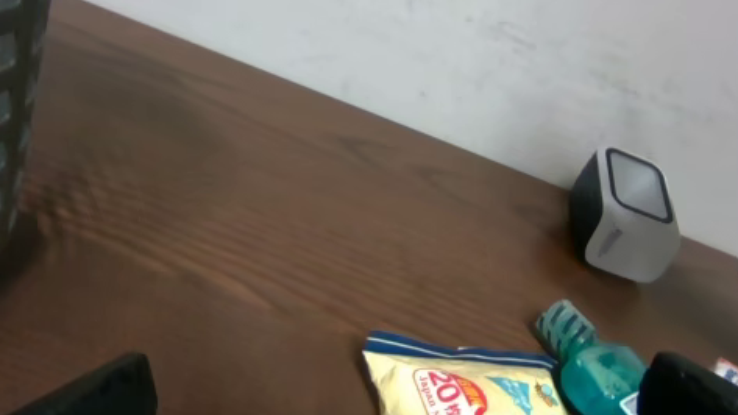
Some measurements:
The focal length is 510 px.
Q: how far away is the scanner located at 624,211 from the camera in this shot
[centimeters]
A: The depth is 47.1 centimeters.
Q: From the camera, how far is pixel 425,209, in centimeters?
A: It's 47.4 centimeters away.
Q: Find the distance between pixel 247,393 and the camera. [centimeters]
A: Roughly 26.8 centimeters.
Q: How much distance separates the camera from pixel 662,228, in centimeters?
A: Depth: 46.6 centimeters.
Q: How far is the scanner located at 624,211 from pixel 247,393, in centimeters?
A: Somewhere around 38.0 centimeters.
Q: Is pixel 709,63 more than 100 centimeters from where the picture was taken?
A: no
